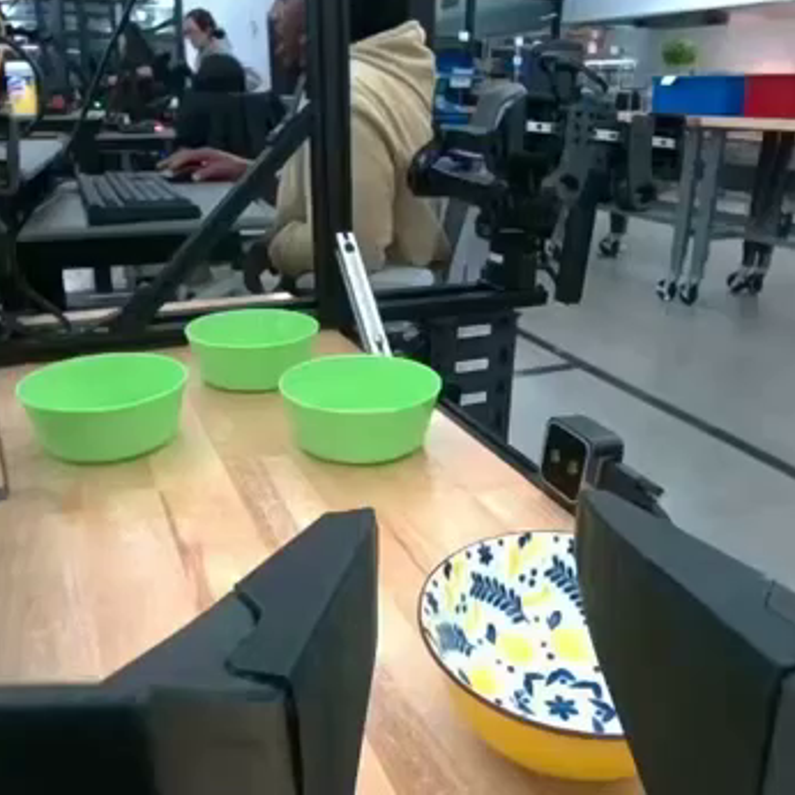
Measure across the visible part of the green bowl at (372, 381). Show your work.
Physical size ≈ 9.9 cm
Opposite edges: (289, 410), (432, 410)
Size in pixels = 432 - 289 = 143 px
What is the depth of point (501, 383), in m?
0.96
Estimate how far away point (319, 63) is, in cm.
73.6
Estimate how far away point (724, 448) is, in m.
1.97
